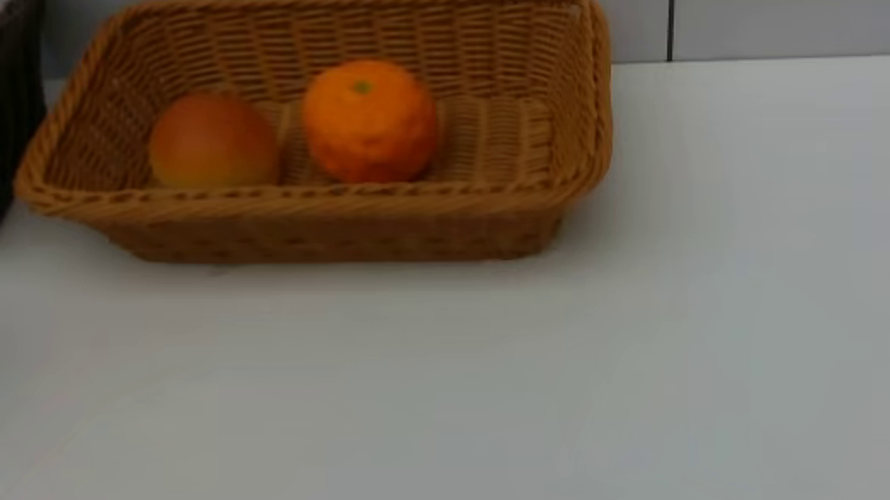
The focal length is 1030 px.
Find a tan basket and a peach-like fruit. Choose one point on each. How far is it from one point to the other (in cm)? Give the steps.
Tan basket: pixel (324, 233), depth ≈ 53.4 cm
Peach-like fruit: pixel (213, 140), depth ≈ 55.1 cm
Gap across the image ≈ 8.0 cm
Depth gap = 55.1 - 53.4 = 1.7 cm
Distance = √(gap across the image² + depth gap²) = √(8.0² + 1.7²) = 8.2 cm
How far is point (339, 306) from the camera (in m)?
0.54
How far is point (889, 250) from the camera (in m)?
0.55
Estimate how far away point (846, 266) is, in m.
0.55
